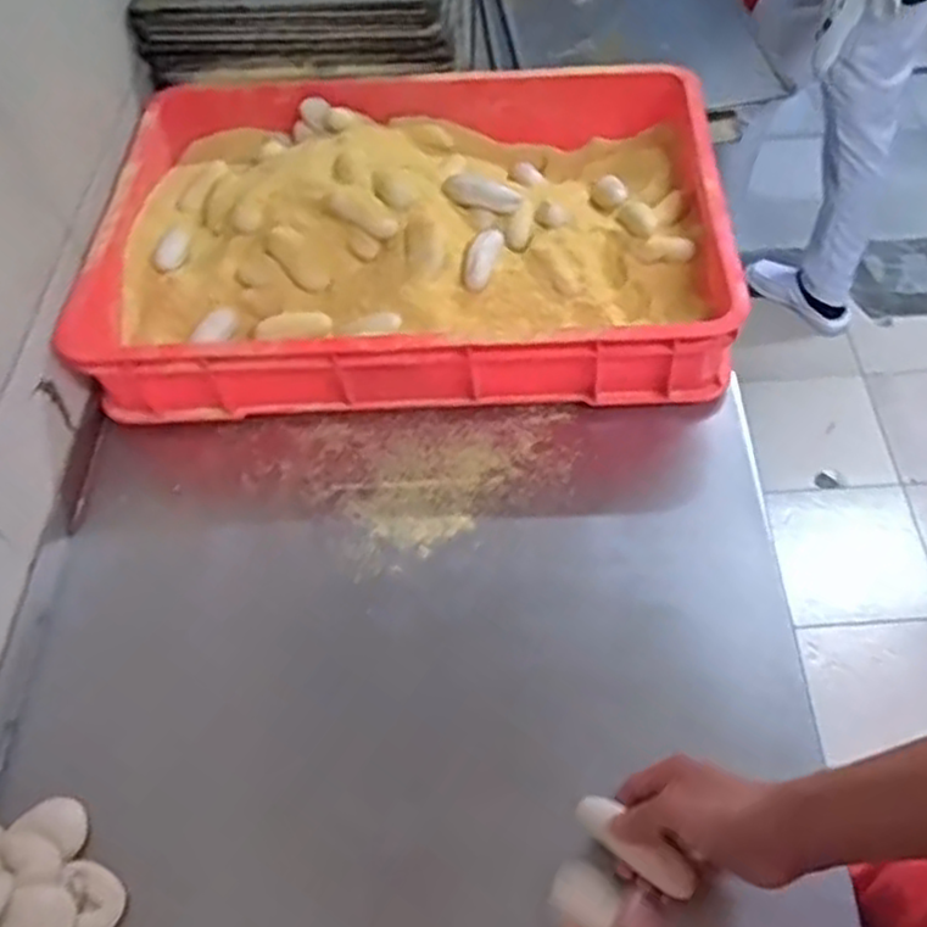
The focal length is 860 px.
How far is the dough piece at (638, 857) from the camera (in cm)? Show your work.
Edge pixels: (581, 800), (694, 892)
Real span ≈ 9.5 cm
Span in the image = √((694 − 581)² + (892 − 800)²) = 146 px
Depth = focal length × real span ÷ span in the image = 860 × 9.5 ÷ 146 = 56.0 cm
